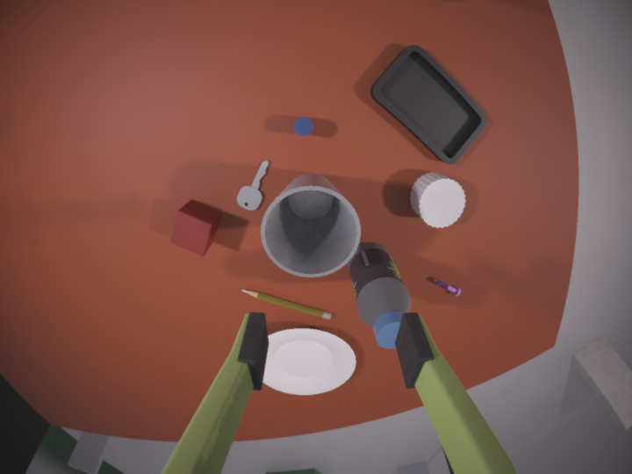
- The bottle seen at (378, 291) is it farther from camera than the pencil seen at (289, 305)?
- no
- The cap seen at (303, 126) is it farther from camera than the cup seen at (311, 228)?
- no
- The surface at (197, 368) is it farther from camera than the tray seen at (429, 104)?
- yes
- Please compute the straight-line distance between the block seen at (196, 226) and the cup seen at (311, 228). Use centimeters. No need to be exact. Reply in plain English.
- The real-world distance between the block seen at (196, 226) and the cup seen at (311, 228) is approximately 11 centimeters.
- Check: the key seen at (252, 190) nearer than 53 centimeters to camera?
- yes
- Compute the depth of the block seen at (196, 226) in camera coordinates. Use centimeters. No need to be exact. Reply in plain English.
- The camera is separated from the block seen at (196, 226) by 26 centimeters.
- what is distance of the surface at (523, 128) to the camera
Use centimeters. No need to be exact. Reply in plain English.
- The surface at (523, 128) is at a depth of 26 centimeters.
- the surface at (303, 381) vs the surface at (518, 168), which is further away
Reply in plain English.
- Of the surface at (303, 381) and the surface at (518, 168), the one with the larger depth is the surface at (303, 381).
